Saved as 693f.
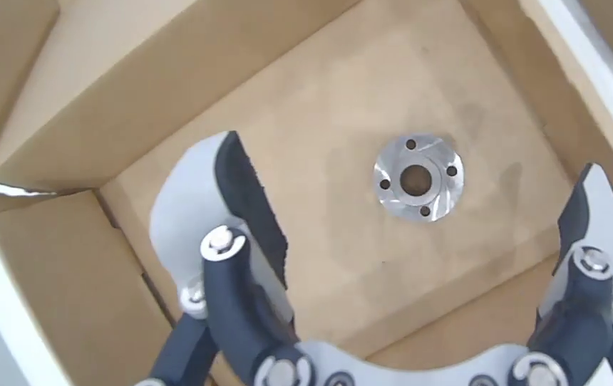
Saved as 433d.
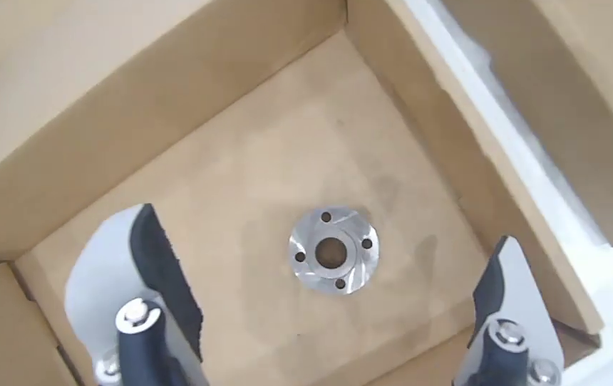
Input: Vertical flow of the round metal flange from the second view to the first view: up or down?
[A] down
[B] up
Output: [B]
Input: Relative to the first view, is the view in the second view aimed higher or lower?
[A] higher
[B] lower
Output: [A]
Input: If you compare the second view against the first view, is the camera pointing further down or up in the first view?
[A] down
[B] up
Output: [A]
